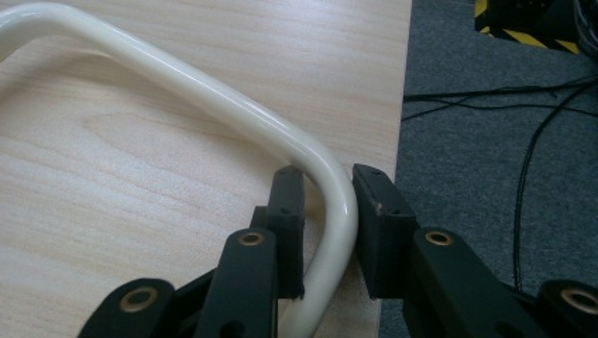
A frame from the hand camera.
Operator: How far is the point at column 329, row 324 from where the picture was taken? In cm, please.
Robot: roughly 10.1 cm
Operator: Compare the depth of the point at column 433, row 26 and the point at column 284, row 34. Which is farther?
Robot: the point at column 433, row 26
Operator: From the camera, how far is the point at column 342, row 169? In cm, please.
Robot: roughly 9.1 cm
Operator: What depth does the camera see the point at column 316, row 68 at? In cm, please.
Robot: roughly 14.2 cm
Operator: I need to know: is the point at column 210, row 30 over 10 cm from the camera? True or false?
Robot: true
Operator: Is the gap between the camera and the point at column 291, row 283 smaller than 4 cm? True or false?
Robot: false
